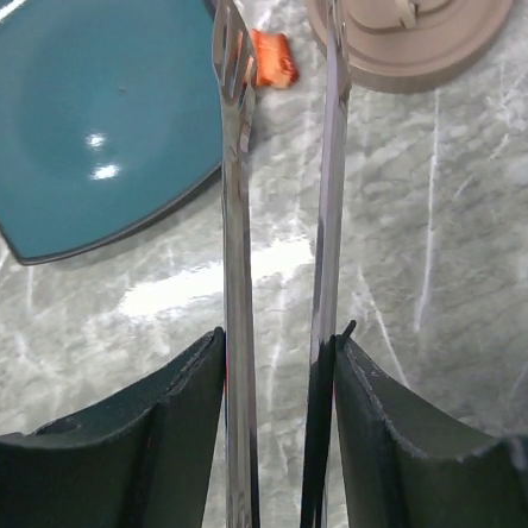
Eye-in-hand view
<question>Lateral shift needed to align the end effector with the orange-red food? Answer in a sentence.</question>
<answer>It comes to 0.3 inches left.</answer>
<question>Is the teal plate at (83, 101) located at the right of the gripper, in this picture?</question>
<answer>no</answer>
<question>How much does the wrist need to advance for the fingertips to be even with the orange-red food? Tell me briefly.</question>
<answer>Estimated 7.5 inches.</answer>
<question>How far forward along the approach axis does the teal plate sit relative to the gripper's fingertips? Tell me briefly.</question>
<answer>Around 7.7 inches to go.</answer>
